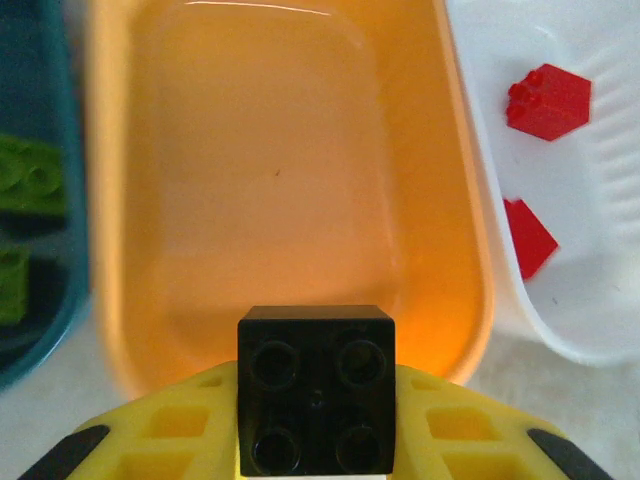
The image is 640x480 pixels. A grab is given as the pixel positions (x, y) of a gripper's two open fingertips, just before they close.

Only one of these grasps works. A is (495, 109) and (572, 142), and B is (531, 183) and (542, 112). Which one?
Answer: A

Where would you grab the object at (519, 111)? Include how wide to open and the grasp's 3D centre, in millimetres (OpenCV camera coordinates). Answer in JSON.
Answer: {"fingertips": [[504, 59], [577, 152]], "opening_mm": 84, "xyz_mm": [160, -96, 274]}

